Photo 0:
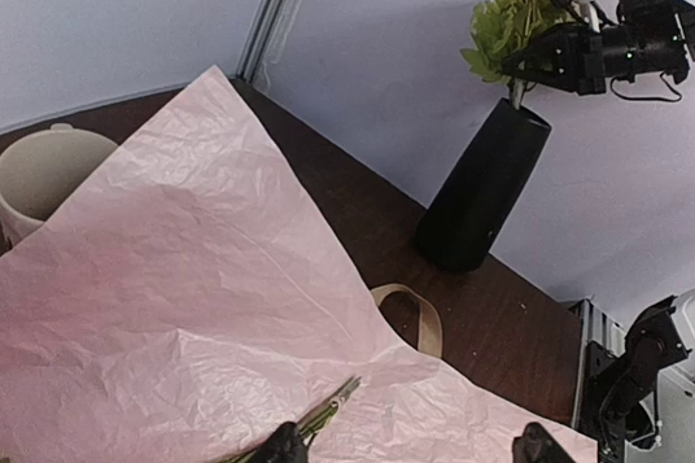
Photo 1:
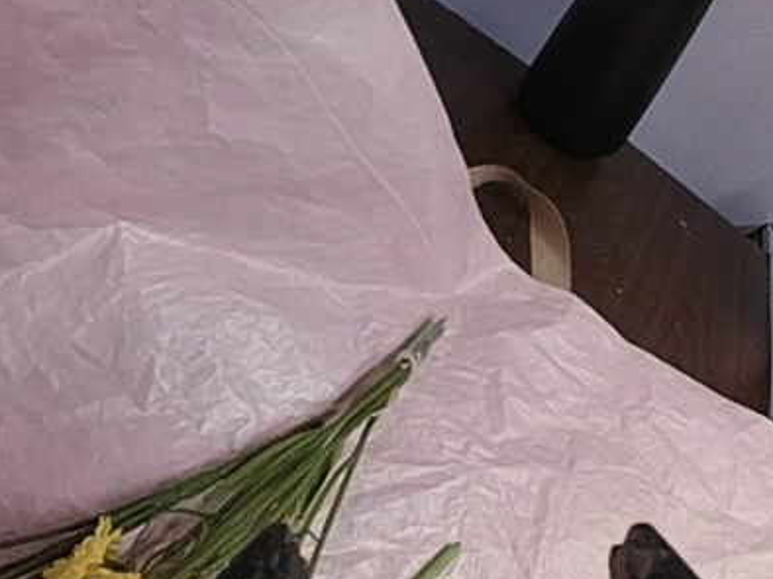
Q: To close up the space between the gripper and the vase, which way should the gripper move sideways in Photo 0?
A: Right
